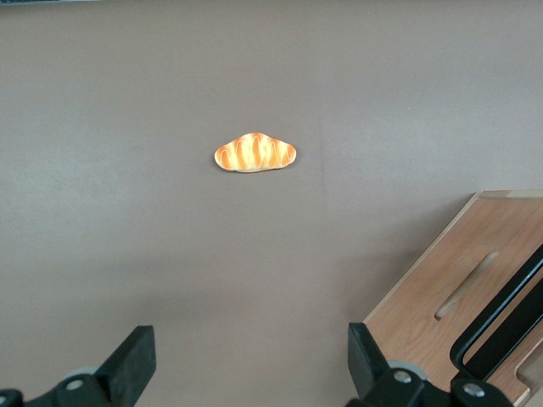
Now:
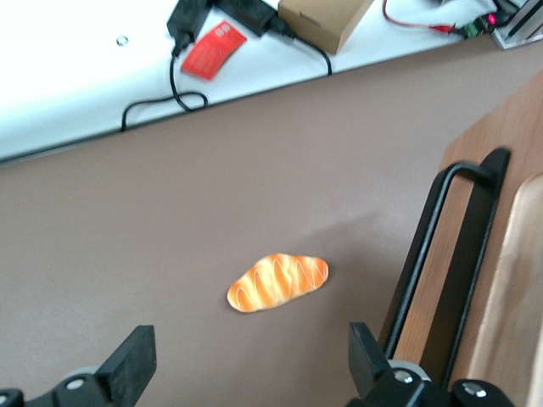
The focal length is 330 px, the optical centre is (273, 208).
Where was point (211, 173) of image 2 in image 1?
[224, 52]
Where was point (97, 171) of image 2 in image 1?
[130, 26]
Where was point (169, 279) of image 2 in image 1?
[174, 131]
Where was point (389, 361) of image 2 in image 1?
on the gripper
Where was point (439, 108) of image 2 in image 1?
[441, 42]
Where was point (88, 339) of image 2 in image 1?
[109, 159]
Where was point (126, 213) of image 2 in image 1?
[149, 69]
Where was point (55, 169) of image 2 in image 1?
[96, 14]
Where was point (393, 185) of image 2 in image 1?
[372, 102]
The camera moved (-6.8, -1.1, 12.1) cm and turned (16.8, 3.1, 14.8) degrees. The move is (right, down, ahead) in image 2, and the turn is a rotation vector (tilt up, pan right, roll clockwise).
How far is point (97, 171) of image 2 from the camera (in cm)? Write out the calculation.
Match in image 1: (130, 26)
Lens distortion: small
Corrected for the turn = (130, 26) rotated by (-16.8, -3.1, -14.8) degrees = (95, 174)
Shift in y = 174 - 171 = 3 px, too small to triangulate
Depth ≈ 47.2 cm
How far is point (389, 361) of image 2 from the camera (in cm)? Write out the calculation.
Match in image 1: it moves with the camera, so can't triangulate
Depth ≈ 11.5 cm
